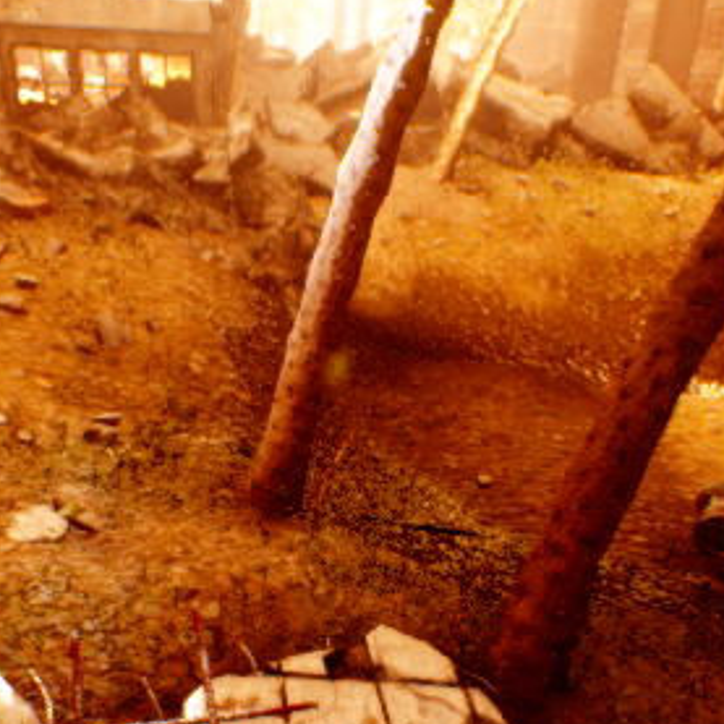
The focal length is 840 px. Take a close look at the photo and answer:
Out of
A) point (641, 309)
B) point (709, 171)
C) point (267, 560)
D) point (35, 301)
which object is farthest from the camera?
point (709, 171)

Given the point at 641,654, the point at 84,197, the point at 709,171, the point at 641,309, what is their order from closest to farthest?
the point at 641,654 → the point at 84,197 → the point at 641,309 → the point at 709,171

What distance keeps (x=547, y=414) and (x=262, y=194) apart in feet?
22.1

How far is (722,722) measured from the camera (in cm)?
545

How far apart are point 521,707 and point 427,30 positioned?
515 cm

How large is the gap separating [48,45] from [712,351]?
16.3m

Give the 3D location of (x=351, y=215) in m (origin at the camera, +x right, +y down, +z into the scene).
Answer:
(-0.09, -1.11, 7.20)

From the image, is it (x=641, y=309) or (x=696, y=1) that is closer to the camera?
(x=641, y=309)

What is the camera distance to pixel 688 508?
11.1m

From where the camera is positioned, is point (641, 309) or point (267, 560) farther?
point (641, 309)

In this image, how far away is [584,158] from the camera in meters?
20.9

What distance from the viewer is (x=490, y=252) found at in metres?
17.8

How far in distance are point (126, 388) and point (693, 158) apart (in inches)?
760

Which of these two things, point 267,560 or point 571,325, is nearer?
point 267,560

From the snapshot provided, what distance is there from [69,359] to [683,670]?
276 inches

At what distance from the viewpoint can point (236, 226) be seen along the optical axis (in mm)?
15524

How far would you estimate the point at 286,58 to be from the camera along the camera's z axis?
115 ft

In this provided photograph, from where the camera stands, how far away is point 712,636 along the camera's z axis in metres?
6.77

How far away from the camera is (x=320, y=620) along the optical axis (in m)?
5.57

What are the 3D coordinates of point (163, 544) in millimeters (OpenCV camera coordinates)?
(-1506, 1409, 6147)

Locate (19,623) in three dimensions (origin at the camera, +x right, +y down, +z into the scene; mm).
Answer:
(-2163, 1657, 4991)

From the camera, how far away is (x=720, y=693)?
226 inches

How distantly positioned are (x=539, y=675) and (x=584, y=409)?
33.0 ft
